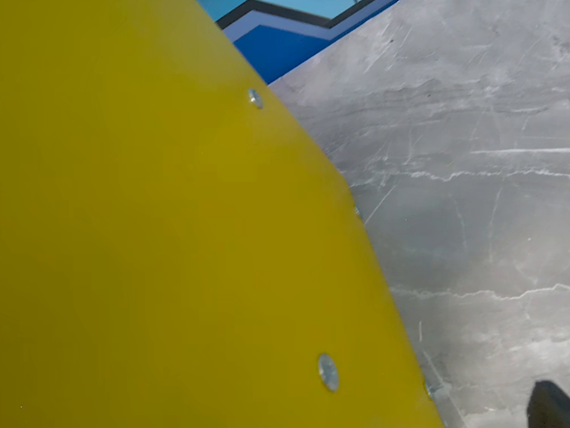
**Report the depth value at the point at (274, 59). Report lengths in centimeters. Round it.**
About 42 centimeters.

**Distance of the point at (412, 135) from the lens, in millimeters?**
The point at (412, 135) sits about 296 millimeters away.

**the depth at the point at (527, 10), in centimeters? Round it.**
Looks like 28 centimeters.

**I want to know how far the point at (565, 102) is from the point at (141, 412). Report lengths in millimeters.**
~297 millimeters

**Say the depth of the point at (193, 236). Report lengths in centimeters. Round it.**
Looks like 10 centimeters.

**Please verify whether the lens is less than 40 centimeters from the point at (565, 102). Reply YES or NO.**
YES

